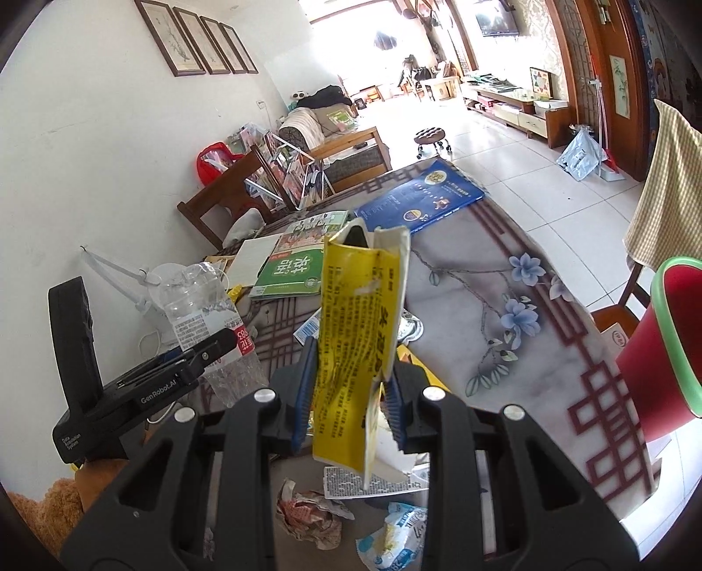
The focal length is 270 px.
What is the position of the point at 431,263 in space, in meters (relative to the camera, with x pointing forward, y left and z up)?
(0.439, -0.138, 0.020)

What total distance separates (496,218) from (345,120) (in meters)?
3.053

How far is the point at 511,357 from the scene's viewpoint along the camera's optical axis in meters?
0.276

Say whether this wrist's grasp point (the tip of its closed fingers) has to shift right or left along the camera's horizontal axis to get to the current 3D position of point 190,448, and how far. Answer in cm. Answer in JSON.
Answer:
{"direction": "left", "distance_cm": 4.6}

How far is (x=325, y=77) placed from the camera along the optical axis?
2.938 metres

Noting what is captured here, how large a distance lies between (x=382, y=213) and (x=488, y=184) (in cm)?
161.6

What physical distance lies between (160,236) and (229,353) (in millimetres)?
791

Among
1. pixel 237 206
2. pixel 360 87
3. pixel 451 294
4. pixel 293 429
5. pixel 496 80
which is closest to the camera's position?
pixel 293 429

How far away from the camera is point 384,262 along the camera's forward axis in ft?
0.299

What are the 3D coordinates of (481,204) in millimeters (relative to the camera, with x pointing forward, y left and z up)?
(487, -267, 143)

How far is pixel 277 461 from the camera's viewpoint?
0.299 metres

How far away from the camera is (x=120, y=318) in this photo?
515 millimetres

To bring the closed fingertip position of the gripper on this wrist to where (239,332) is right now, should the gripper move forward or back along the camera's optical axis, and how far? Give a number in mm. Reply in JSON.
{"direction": "forward", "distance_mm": 82}

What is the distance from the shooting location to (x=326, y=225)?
63.9cm

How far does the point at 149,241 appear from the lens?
69.1 cm

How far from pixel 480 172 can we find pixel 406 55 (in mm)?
3639

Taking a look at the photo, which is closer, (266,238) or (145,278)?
(145,278)

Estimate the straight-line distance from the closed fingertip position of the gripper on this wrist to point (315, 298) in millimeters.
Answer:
374

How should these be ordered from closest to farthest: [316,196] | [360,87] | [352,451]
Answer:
[352,451], [316,196], [360,87]

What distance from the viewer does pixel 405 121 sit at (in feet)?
11.382

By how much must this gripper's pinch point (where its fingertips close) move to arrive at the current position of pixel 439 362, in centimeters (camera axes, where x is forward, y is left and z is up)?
(18.9, -11.4, -7.4)

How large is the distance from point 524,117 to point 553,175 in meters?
0.882

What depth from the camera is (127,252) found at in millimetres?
594

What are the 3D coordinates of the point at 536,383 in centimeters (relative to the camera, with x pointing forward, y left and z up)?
(23.9, -21.7, -12.5)

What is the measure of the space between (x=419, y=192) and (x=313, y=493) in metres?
0.597

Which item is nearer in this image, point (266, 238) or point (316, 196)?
point (266, 238)

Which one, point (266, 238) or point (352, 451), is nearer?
point (352, 451)
